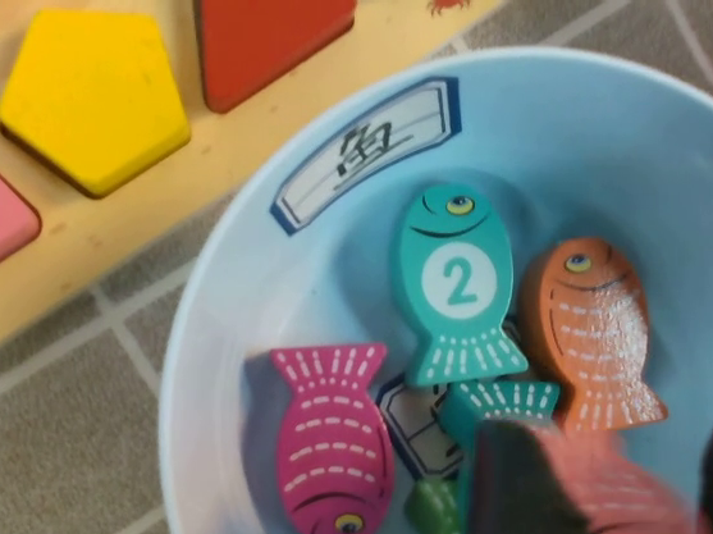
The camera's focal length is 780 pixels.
1. which way does the orange fish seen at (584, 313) move in the image to get to the bowl seen at (581, 144), up or down?
Options: up | down
up
2. Hey, can you tell me if the orange fish is narrower than 4 cm?
Options: No | Yes
Yes
